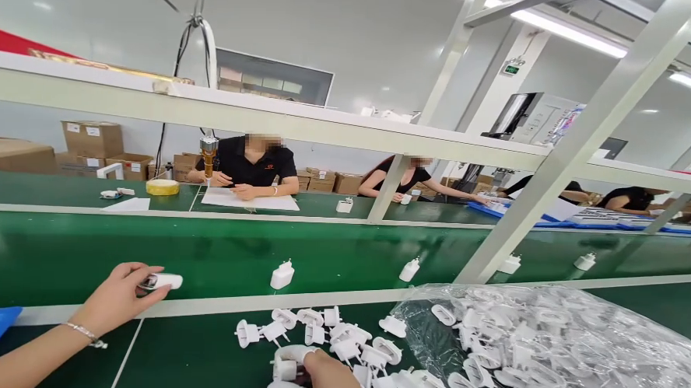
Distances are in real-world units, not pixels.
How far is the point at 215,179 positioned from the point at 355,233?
26.03 inches

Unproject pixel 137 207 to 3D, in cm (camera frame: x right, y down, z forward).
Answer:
(-69.9, 5.9, 71.4)

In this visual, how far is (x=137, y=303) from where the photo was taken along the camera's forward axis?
0.288m

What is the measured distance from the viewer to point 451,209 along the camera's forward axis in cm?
203.2

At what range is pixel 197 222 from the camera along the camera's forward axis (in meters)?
0.920

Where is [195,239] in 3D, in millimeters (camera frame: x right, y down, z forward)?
(-655, 264, 970)

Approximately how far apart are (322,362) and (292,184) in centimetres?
96.4

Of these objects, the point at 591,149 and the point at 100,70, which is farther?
the point at 591,149

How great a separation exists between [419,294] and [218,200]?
2.491ft

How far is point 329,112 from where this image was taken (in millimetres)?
346

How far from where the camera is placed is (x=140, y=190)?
106.4cm

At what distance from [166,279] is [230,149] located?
2.963 ft

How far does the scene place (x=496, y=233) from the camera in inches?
23.77

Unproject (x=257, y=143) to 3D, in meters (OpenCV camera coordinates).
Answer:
(-0.447, -0.340, 1.198)

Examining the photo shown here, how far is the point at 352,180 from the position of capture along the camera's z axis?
3.979 m

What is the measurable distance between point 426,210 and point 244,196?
1.441 metres

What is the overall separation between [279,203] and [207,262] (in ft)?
1.508

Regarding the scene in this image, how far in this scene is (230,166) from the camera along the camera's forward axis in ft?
3.601

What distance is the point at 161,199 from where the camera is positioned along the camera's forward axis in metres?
0.897
